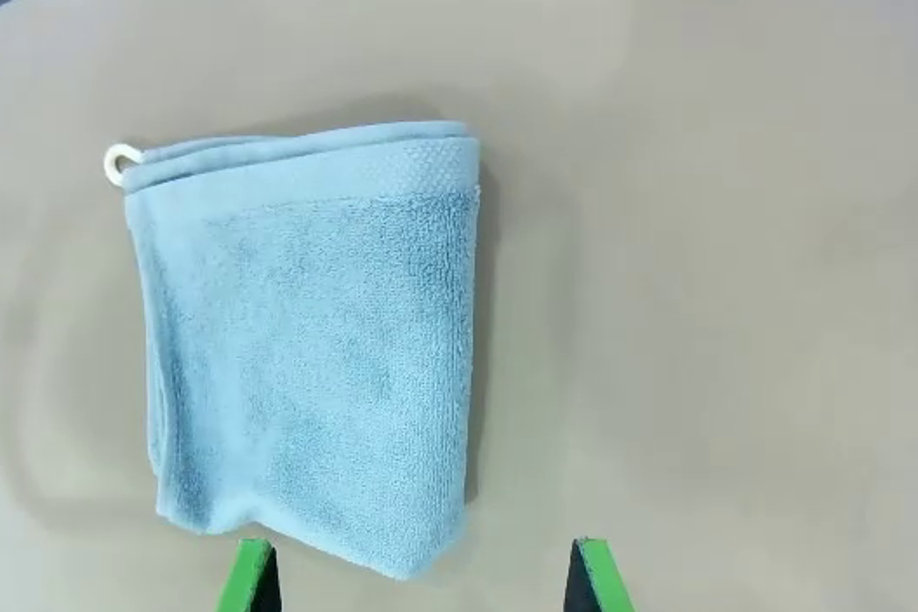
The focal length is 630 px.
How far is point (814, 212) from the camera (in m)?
0.206
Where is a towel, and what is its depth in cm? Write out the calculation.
Pixel: (310, 393)
Edges: (290, 136), (323, 550)
Span in the image = √((323 - 290)² + (550 - 136)²) = 415 px
True span ≈ 17.6 cm
Depth = focal length · true span / span in the image = 630 · 17.6 / 415 = 26.7 cm
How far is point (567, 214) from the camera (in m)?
0.236
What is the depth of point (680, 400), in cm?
24.5
